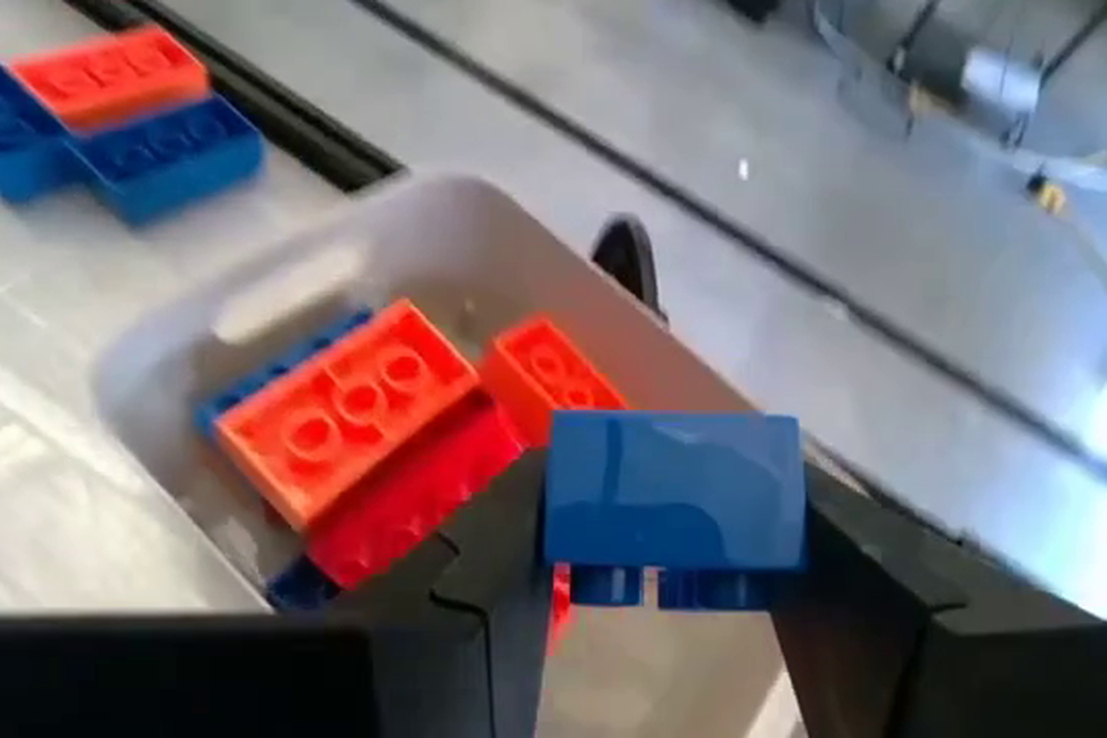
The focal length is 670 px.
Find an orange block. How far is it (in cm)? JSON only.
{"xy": [124, 74], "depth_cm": 28.6}
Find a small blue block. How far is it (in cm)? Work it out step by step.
Location: (165, 160)
Edge pixels: (94, 189), (248, 123)
Apparent size = sqrt((248 - 94)^2 + (189 - 123)^2) = 168 px
True size ≈ 6.6 cm
Depth = focal length * true size / apparent size = 670 * 6.6 / 168 = 26.3 cm
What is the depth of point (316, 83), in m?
1.627
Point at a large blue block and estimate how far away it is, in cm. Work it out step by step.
Location: (675, 484)
Edge pixels: (546, 506), (805, 514)
Apparent size = sqrt((805 - 546)^2 + (514 - 506)^2) = 259 px
True size ≈ 3.2 cm
Depth = focal length * true size / apparent size = 670 * 3.2 / 259 = 8.3 cm
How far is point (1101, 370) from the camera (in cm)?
197.3
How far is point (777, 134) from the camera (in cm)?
213.6
